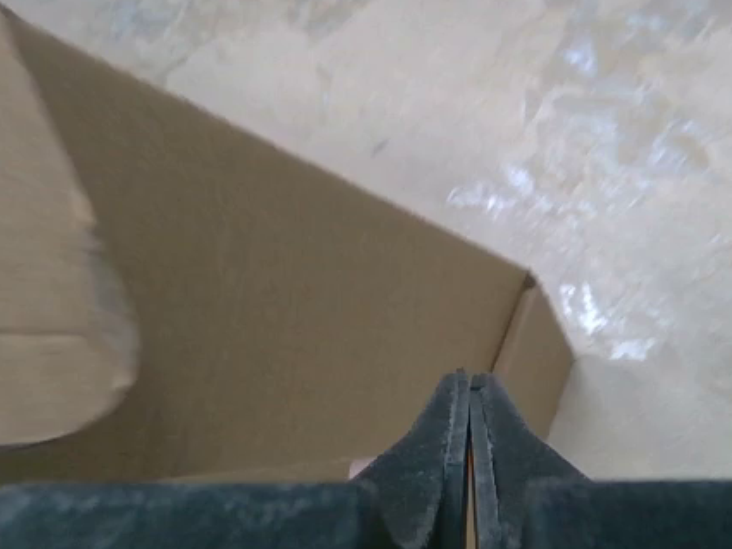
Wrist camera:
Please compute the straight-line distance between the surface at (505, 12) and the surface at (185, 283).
Around 31.3 cm, point to point.

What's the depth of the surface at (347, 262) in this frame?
15.2 cm or so.

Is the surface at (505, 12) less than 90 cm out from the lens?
Yes

